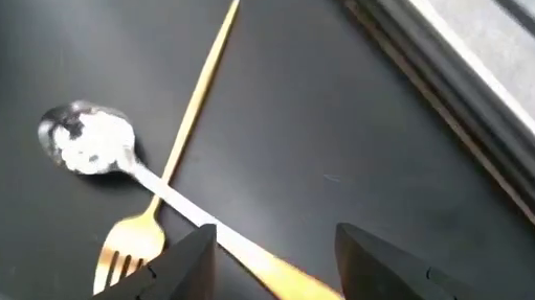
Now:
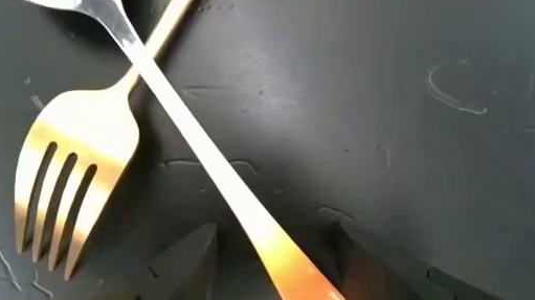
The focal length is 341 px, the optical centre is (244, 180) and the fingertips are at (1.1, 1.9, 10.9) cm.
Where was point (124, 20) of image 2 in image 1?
[143, 169]
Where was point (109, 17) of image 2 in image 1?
[134, 169]
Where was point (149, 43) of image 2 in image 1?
[163, 176]
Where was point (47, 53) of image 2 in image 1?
[99, 205]
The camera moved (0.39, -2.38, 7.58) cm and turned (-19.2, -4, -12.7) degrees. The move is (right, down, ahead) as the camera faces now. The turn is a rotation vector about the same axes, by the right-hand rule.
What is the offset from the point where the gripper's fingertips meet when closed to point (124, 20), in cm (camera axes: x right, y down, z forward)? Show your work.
Match in image 1: (143, 169)
Lens distortion: small
Corrected for the turn = (143, 169) rotated by (19.2, 4, 12.7) degrees = (180, 29)
Disparity in x = 180 − 124 = 56 px
Pixels from centre = 180 − 244 = -64 px
Depth = (focal length × move right − pixels from centre × move ahead) / disparity = (341 × 0.39 − (-64) × 7.58) / 56 = (132.99 − (-485.12)) / 56 = 618.11 / 56 = 11.0 cm
Right of the camera = (x − centre x) × depth / focal length = (124 − 244) × 11.0 / 341 = -3.9 cm
Down from the camera = (y − centre y) × depth / focal length = (20 − 180) × 11.0 / 341 = -5.2 cm
Offset = (right, down, depth) − fingertips = (-3.9, -5.2, 11.0) − (1.1, 1.9, 10.9) = (-5.0, -7.1, 0.1) cm
Between the fingers? no
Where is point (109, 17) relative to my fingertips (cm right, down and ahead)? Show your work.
Match in image 1: (134, 169)
Lens distortion: small
Corrected for the turn = (134, 169) rotated by (19.2, 4, 12.7) degrees = (171, 27)
Disparity in x = 171 − 109 = 62 px
Pixels from centre = 171 − 244 = -73 px
Depth = (focal length × move right − pixels from centre × move ahead) / disparity = (341 × 0.39 − (-73) × 7.58) / 62 = (132.99 − (-553.34)) / 62 = 686.33 / 62 = 11.1 cm
Right of the camera = (x − centre x) × depth / focal length = (109 − 244) × 11.1 / 341 = -4.4 cm
Down from the camera = (y − centre y) × depth / focal length = (17 − 180) × 11.1 / 341 = -5.3 cm
Offset = (right, down, depth) − fingertips = (-4.4, -5.3, 11.1) − (1.1, 1.9, 10.9) = (-5.5, -7.2, 0.2) cm
Between the fingers? no
